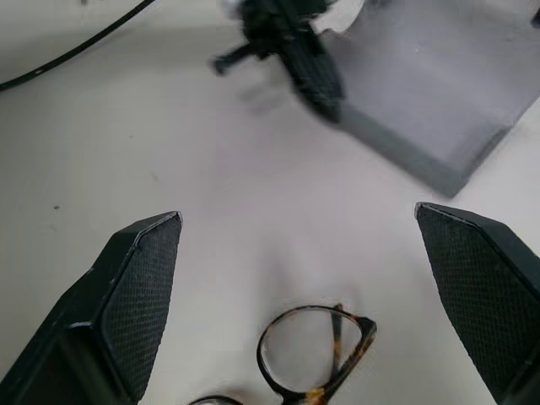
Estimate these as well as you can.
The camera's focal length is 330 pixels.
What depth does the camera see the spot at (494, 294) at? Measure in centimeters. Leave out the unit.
6.7

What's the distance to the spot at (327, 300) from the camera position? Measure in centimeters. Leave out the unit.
18.6

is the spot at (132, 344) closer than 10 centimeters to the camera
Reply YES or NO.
YES

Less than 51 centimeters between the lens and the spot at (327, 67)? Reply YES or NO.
YES

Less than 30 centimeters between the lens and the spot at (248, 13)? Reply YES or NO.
YES

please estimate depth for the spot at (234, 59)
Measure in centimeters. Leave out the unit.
24.9

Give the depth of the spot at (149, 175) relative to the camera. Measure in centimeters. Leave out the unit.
22.6

